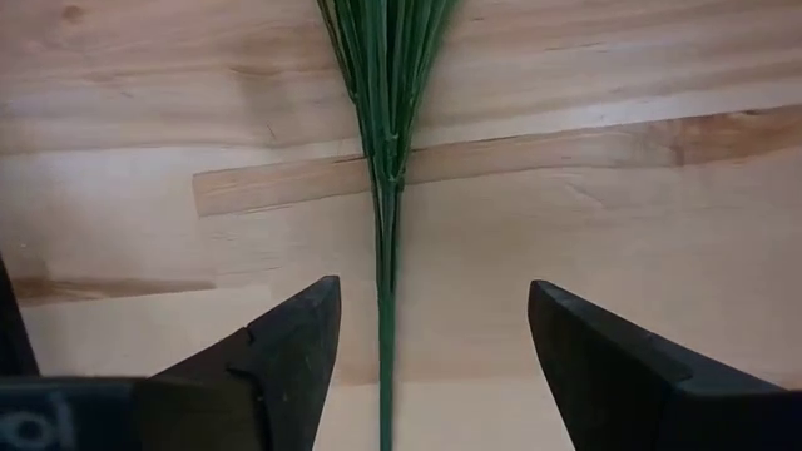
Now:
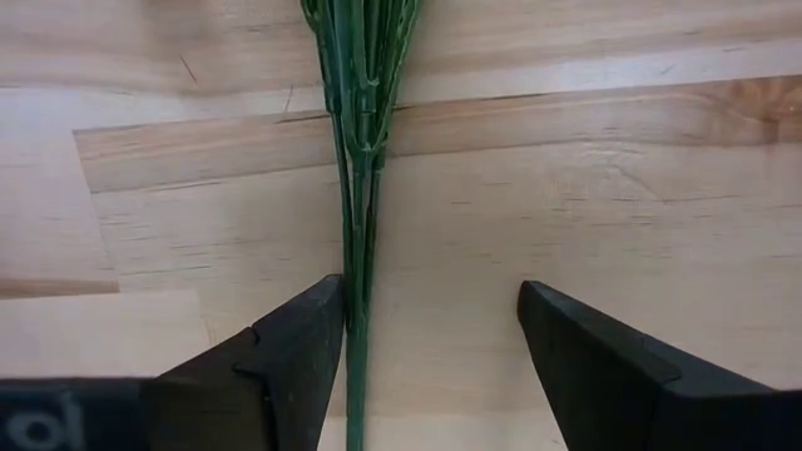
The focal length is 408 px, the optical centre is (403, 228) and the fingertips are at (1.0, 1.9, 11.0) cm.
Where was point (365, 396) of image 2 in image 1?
[394, 367]
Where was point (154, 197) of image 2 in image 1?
[244, 218]
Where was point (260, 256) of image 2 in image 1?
[318, 258]
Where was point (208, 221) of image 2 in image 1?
[281, 233]
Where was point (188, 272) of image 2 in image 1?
[264, 272]
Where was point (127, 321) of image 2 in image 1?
[218, 309]
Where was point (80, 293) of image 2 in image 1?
[185, 290]
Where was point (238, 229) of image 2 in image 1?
[303, 239]
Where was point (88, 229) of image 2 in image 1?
[195, 242]
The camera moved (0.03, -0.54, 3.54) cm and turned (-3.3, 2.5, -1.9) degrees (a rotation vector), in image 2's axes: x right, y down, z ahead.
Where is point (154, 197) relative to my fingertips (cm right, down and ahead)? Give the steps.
Same point in image 1: (244, 218)
Lens distortion: small
With the camera's turn undone = (244, 218) rotated by (3.3, -2.5, 1.9) degrees = (223, 188)
Disparity in x = 223 - 154 = 69 px
Pixels from centre = 223 - 403 = -180 px
Depth = (focal length * move right - pixels from centre * move ahead) / disparity = (408 * 0.03 - (-180) * 3.54) / 69 = (12.24 - (-637.2)) / 69 = 649.44 / 69 = 9.4 cm
Right of the camera = (x - centre x) * depth / focal length = (154 - 403) * 9.4 / 408 = -5.7 cm
Down from the camera = (y - centre y) * depth / focal length = (197 - 228) * 9.4 / 408 = -0.7 cm
Offset = (right, down, depth) - fingertips = (-5.7, -0.7, 9.4) - (1.0, 1.9, 11.0) = (-6.7, -2.6, -1.6) cm
Is that point where the fingertips would close? no
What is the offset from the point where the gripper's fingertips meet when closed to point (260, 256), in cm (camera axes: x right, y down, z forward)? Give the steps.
Same point in image 1: (318, 258)
Lens distortion: small
With the camera's turn undone = (318, 258) rotated by (3.3, -2.5, 1.9) degrees = (299, 231)
Disparity in x = 299 - 260 = 39 px
Pixels from centre = 299 - 403 = -104 px
Depth = (focal length * move right - pixels from centre * move ahead) / disparity = (408 * 0.03 - (-104) * 3.54) / 39 = (12.24 - (-368.16)) / 39 = 380.4 / 39 = 9.8 cm
Right of the camera = (x - centre x) * depth / focal length = (260 - 403) * 9.8 / 408 = -3.4 cm
Down from the camera = (y - centre y) * depth / focal length = (256 - 228) * 9.8 / 408 = 0.7 cm
Offset = (right, down, depth) - fingertips = (-3.4, 0.7, 9.8) - (1.0, 1.9, 11.0) = (-4.4, -1.2, -1.2) cm
Is that point where the fingertips would close? maybe
